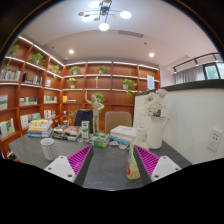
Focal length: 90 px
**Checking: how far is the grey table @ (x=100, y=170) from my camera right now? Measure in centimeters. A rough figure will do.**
That's 31 cm.

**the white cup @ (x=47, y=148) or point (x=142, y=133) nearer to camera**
The closer one is point (x=142, y=133).

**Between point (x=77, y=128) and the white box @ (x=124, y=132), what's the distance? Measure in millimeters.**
Around 397 mm.

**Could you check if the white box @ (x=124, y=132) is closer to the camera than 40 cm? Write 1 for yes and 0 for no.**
0

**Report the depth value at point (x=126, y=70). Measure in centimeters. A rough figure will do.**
Around 251 cm.

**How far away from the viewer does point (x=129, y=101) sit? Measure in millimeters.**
Maybe 2616 mm.

